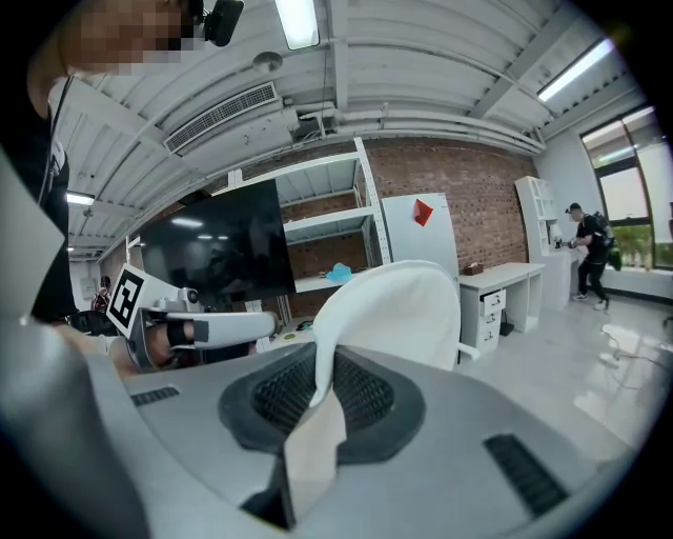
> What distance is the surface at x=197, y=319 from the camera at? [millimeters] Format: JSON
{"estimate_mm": 112}
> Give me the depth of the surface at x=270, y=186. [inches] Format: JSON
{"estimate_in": 33.1}
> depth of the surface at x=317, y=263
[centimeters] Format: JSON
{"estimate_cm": 163.9}
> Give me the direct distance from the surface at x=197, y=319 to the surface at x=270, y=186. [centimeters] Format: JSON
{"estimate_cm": 93.5}
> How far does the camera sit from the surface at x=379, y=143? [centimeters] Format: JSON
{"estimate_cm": 148.9}
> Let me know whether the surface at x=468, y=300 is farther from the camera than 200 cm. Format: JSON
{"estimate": false}
